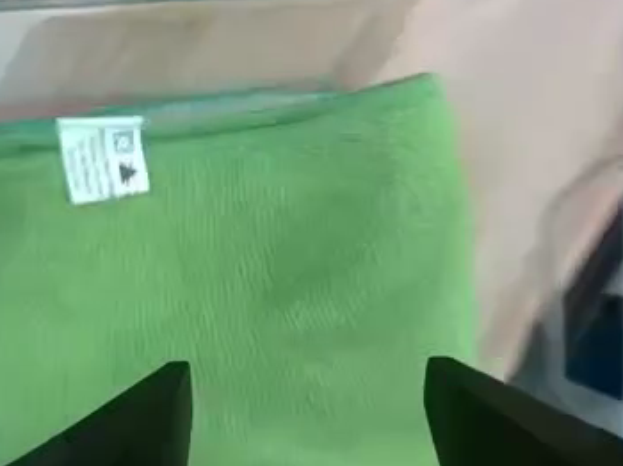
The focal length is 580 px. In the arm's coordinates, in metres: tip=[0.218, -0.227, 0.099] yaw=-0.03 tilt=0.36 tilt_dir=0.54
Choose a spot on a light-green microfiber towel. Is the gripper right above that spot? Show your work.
Light-green microfiber towel: pixel (276, 271)
Where the gripper would land: (204, 304)
Offset right in the image ≈ 0.025 m
Offset up in the image ≈ 0.010 m
Image right, in the arm's axes = (cos(yaw), sin(yaw)) = (cos(-0.03), sin(-0.03)) = (1.000, -0.030)
Image up, in the arm's axes = (-sin(yaw), cos(yaw)) = (0.030, 1.000)
Move = offset right × image right + offset up × image up = 0.025 × (1.000, -0.030) + 0.010 × (0.030, 1.000) = (0.025, 0.009) m
Target = tip + move = (0.218, -0.227) + (0.025, 0.009) = (0.243, -0.218) m
Distance to move = √(0.025² + 0.009²) = 0.027 m
Lined up (within 0.02 m)? 0.027 ≥ 0.02, so no
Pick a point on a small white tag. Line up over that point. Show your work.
Small white tag: pixel (102, 148)
Where the gripper would land: (204, 304)
Offset right in the image ≈ -0.031 m
Offset up in the image ≈ 0.049 m
Image right, in the arm's axes = (cos(yaw), sin(yaw)) = (cos(-0.03), sin(-0.03)) = (1.000, -0.030)
Image up, in the arm's axes = (-sin(yaw), cos(yaw)) = (0.030, 1.000)
Move = offset right × image right + offset up × image up = -0.031 × (1.000, -0.030) + 0.049 × (0.030, 1.000) = (-0.030, 0.050) m
Target = tip + move = (0.218, -0.227) + (-0.030, 0.050) = (0.188, -0.177) m
Distance to move = √((-0.030)² + 0.050²) = 0.058 m
Lined up to begin with (within 0.02 m)? 0.058 ≥ 0.02, so no
